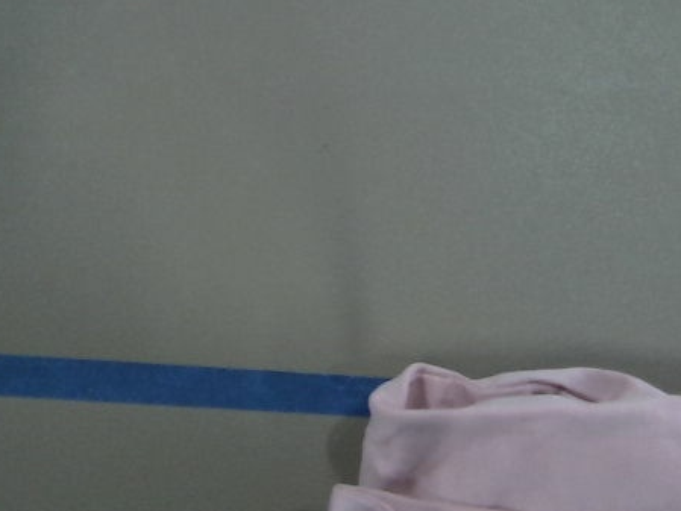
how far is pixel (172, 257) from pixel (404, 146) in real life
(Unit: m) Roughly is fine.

approx 0.07 m

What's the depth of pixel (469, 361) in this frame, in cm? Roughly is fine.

I'd estimate 19 cm.

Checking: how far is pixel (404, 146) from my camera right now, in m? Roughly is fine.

The camera is 0.20 m from pixel (404, 146).

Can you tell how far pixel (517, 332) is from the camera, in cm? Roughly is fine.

Approximately 19 cm.

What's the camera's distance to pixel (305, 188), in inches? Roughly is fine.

About 8 in from the camera.

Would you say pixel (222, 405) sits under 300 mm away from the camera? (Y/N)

Y

